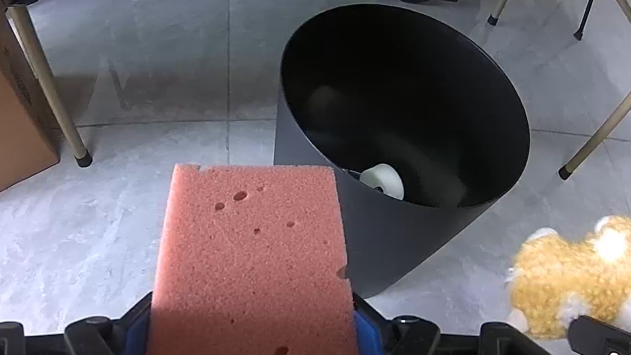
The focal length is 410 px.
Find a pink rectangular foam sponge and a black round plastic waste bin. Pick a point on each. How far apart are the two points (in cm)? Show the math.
Pink rectangular foam sponge: at (251, 273), depth ≈ 13.1 cm
Black round plastic waste bin: at (371, 240), depth ≈ 30.9 cm
Gap in the image plane ≈ 9.2 cm
Depth gap = 30.9 - 13.1 = 17.8 cm
Total distance = √(gap in the image plane² + depth gap²) = √(9.2² + 17.8²) = 20.0 cm
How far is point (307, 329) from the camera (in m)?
0.119
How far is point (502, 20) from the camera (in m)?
0.805
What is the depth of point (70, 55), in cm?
68.3
